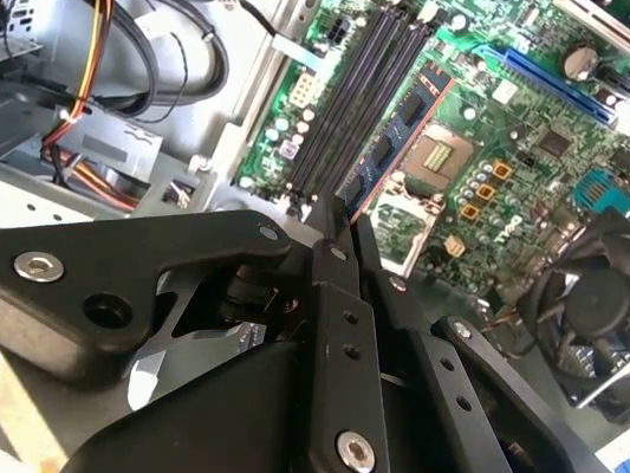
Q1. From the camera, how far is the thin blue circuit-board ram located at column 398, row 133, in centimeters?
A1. Approximately 14.9 centimeters

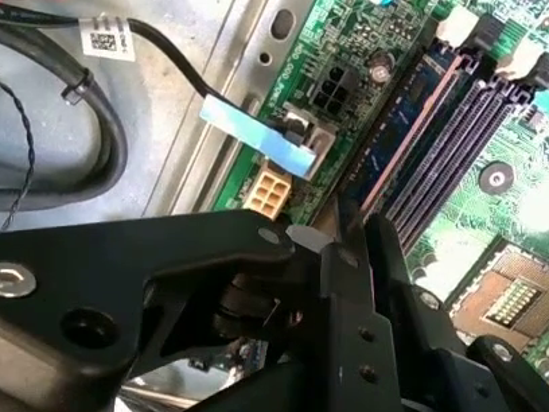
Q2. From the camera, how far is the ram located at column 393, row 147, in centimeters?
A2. Approximately 14.2 centimeters

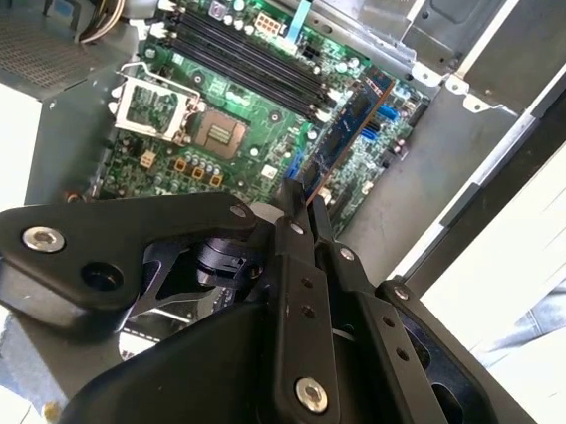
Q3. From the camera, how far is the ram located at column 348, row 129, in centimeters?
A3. Approximately 14.6 centimeters

